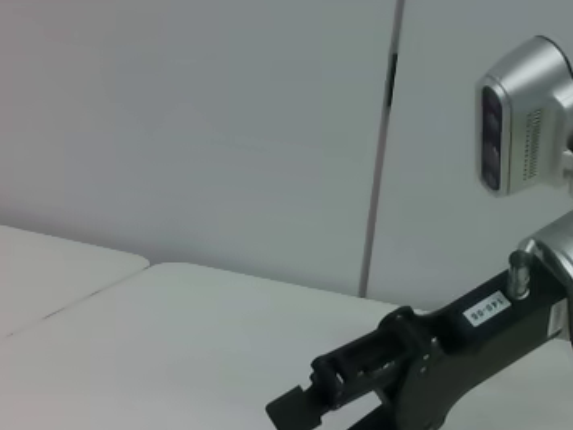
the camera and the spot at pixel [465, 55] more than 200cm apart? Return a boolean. false
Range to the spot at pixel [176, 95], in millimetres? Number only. 849
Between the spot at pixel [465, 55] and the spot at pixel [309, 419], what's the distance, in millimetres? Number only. 399
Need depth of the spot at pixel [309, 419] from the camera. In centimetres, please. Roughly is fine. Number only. 45
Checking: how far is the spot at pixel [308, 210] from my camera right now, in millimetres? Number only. 831
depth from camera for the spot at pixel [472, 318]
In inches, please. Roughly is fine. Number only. 18
